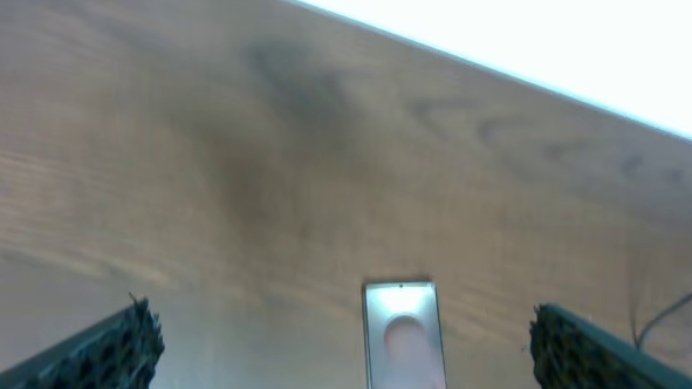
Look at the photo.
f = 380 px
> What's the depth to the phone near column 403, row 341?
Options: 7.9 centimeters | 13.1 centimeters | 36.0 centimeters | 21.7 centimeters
36.0 centimeters
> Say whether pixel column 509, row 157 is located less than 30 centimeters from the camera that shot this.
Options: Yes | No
No
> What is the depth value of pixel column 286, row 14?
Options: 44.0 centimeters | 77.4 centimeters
44.0 centimeters
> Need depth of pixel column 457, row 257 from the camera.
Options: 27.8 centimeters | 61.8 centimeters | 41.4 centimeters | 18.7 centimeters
41.4 centimeters
